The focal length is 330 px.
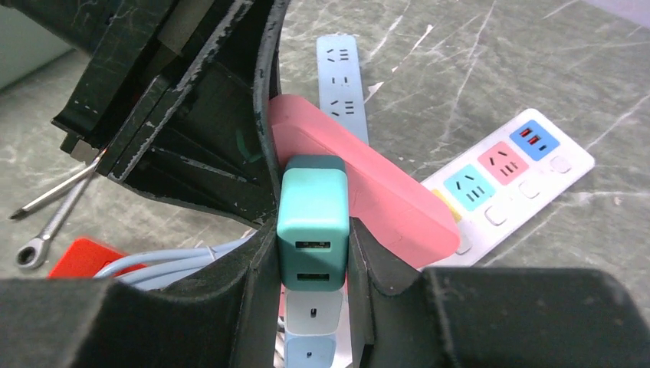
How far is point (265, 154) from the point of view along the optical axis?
0.13 metres

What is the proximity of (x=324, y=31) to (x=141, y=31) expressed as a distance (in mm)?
346

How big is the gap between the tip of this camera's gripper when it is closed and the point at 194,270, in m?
0.12

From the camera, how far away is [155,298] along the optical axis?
4.2 centimetres

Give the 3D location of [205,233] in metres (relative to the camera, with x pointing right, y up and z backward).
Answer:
(-0.114, -0.047, -0.303)

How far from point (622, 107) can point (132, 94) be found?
1.512 ft

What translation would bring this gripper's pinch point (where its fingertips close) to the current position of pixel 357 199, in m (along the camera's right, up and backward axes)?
(0.019, 0.010, -0.022)

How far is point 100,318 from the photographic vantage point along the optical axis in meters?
0.03

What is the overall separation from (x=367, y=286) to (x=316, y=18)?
416 millimetres

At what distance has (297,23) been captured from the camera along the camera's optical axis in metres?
0.41

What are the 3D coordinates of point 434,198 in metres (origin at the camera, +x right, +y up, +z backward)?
(0.062, -0.010, -0.198)

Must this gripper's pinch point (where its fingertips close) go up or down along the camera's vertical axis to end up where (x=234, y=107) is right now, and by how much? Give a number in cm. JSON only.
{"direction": "up", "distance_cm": 4.7}

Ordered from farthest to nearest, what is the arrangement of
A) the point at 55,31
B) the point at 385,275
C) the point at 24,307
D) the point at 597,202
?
the point at 597,202 > the point at 55,31 > the point at 385,275 > the point at 24,307

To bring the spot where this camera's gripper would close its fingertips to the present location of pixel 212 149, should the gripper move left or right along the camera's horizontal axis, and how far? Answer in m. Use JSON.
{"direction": "left", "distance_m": 0.043}

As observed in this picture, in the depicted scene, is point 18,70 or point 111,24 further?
point 18,70

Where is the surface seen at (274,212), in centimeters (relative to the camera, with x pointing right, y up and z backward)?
(-2.8, -1.5, -16.1)

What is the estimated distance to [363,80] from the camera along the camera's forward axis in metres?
0.38

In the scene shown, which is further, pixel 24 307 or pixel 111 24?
pixel 111 24

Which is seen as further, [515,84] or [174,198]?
[515,84]

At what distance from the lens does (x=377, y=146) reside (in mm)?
340

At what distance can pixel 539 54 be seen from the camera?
15.44 inches

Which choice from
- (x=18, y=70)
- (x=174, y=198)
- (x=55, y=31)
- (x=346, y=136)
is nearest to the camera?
(x=55, y=31)

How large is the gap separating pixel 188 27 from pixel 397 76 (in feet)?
1.01

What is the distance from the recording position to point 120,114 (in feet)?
0.39

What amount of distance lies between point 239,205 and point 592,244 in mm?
316

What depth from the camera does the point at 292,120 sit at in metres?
0.14

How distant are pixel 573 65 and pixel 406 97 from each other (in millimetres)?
206
